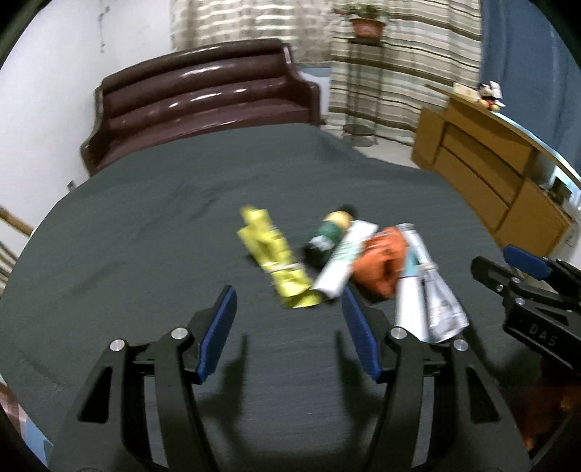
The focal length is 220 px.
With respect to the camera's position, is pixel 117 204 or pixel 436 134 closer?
pixel 117 204

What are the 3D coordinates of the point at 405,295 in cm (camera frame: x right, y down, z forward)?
(8.7, 4.6, 15.0)

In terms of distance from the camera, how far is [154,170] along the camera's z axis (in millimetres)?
327

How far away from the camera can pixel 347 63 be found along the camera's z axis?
5.036 ft

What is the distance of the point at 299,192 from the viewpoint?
0.255 metres

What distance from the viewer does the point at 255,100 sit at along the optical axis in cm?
164.9

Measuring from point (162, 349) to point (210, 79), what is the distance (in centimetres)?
207.0

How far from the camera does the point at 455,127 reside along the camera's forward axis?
3.208 feet

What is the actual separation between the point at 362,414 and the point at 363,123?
6.983 ft

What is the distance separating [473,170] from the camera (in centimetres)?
92.7

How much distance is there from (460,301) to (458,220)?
117mm

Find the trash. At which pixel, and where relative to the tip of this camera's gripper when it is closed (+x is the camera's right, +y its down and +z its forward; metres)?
(341, 261), offset (0.041, -0.013, 0.043)

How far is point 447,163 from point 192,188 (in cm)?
149.1

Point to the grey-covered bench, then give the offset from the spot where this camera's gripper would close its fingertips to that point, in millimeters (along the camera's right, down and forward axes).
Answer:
(145, 254), offset (-147, -14, 62)

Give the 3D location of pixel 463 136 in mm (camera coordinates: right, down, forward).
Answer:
(1011, -572, 928)

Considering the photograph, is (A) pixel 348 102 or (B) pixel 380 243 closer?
(B) pixel 380 243

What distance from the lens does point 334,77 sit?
1.705 metres

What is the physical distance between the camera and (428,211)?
0.752 ft

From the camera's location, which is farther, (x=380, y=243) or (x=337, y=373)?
(x=380, y=243)
